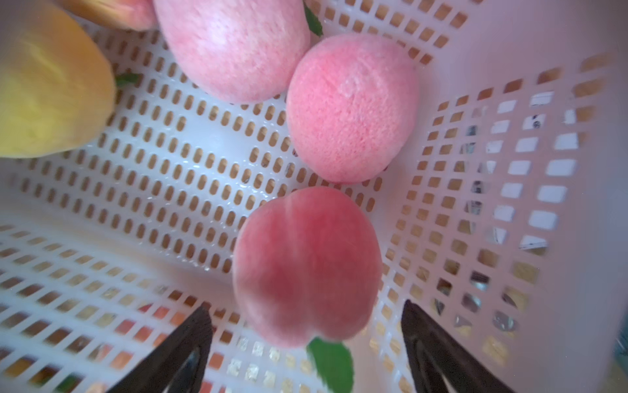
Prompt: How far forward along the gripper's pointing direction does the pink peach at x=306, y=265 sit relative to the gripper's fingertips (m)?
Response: The gripper's remaining advance to be level with the pink peach at x=306, y=265 is 0.010 metres.

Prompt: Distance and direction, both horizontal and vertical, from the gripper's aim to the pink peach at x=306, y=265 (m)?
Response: The planar move that aligns the end effector with the pink peach at x=306, y=265 is 0.001 metres to the left and 0.018 metres up.

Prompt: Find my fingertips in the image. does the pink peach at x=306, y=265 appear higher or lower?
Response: In the image, the pink peach at x=306, y=265 appears higher than the fingertips.

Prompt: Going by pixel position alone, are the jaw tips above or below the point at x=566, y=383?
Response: The jaw tips appear above the point at x=566, y=383 in the image.

